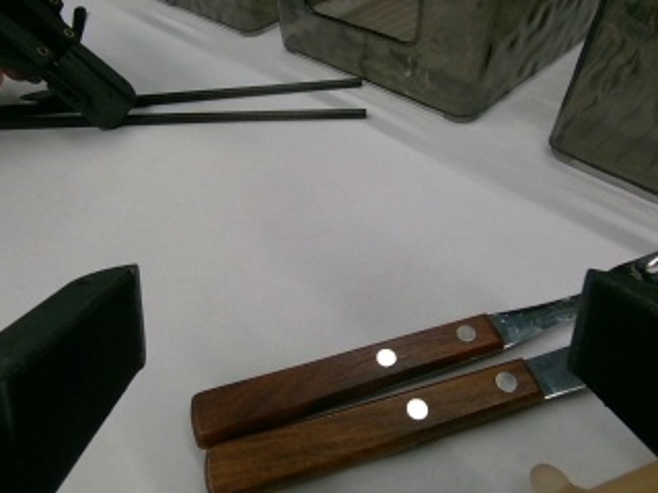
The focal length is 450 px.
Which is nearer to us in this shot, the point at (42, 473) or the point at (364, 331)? The point at (42, 473)
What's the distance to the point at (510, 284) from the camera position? 163 mm
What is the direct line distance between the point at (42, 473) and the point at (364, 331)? 109 mm
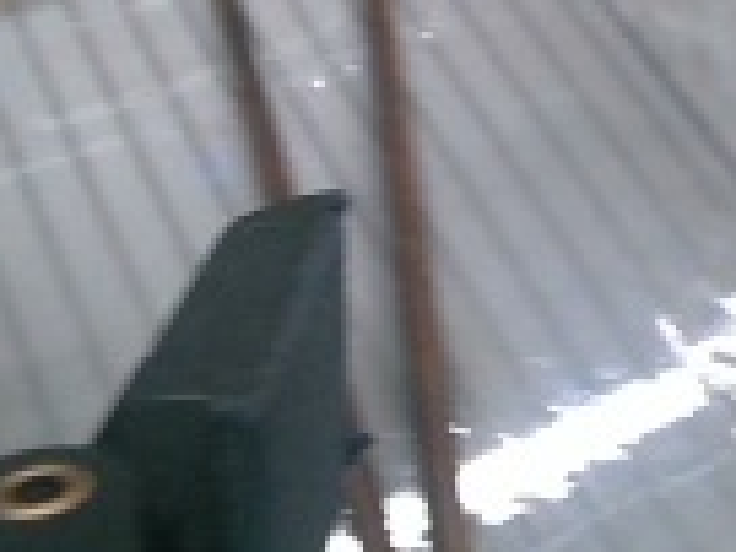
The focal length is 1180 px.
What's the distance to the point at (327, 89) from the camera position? 228 mm
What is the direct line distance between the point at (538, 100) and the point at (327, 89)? 41 mm
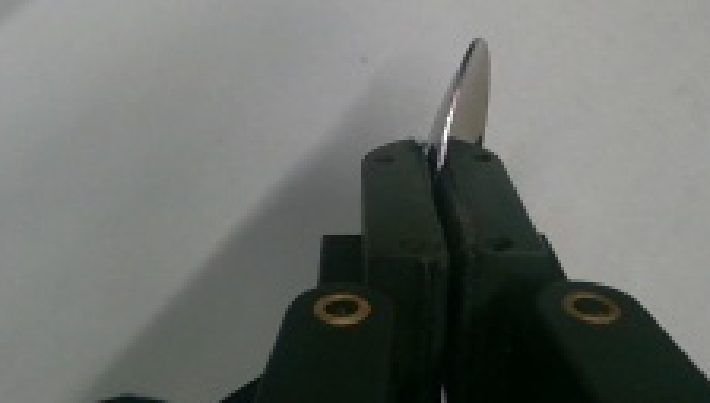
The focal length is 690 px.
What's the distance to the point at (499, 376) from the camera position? 80 mm
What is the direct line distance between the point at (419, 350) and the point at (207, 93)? 89 mm
